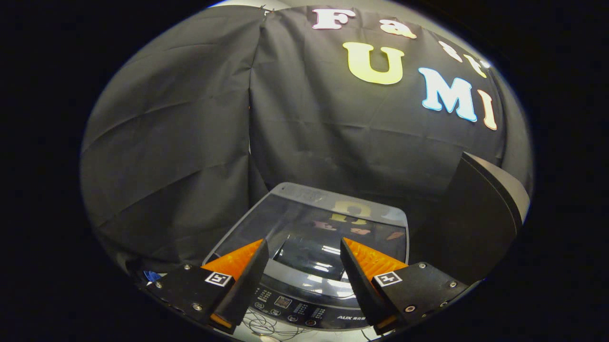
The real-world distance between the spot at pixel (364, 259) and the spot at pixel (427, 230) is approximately 1004 mm.
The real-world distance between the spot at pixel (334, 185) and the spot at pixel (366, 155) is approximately 235 mm.
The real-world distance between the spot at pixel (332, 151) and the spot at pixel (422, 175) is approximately 501 mm.
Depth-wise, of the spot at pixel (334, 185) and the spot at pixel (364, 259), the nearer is the spot at pixel (364, 259).
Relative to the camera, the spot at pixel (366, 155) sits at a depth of 706 mm.
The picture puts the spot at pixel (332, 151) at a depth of 735 mm.
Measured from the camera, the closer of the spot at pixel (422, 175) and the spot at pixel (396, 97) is the spot at pixel (396, 97).
